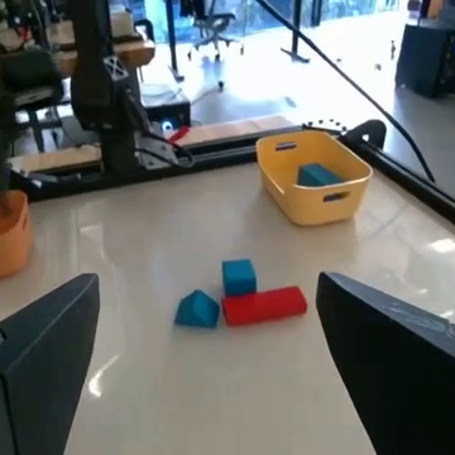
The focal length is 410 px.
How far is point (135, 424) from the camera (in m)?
0.308
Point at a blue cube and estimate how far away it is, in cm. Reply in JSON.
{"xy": [239, 274], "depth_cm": 39.1}
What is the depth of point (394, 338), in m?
0.077
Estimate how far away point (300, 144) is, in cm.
58.0
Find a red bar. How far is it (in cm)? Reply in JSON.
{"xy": [264, 305], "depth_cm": 38.0}
